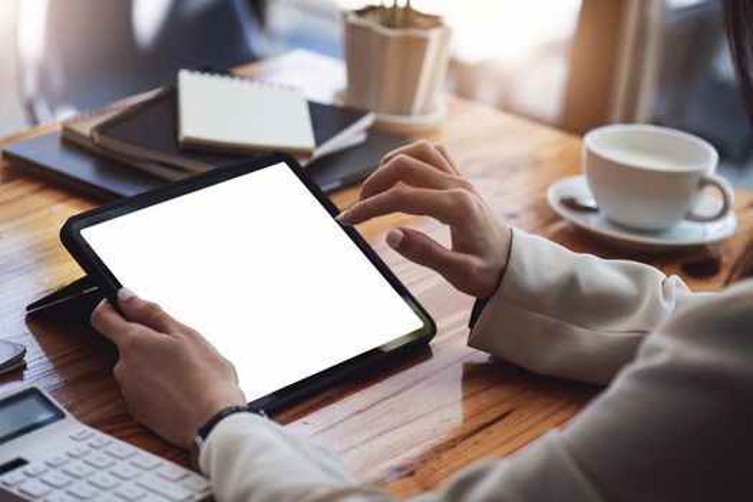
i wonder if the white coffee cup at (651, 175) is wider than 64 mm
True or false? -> true
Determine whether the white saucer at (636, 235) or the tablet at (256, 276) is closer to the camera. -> The tablet, by the look of it.
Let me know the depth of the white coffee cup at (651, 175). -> It's 132.1 cm away.
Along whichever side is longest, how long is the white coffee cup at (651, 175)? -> Around 12.5 cm, longest side.
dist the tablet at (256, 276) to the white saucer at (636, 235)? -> ~34.8 cm
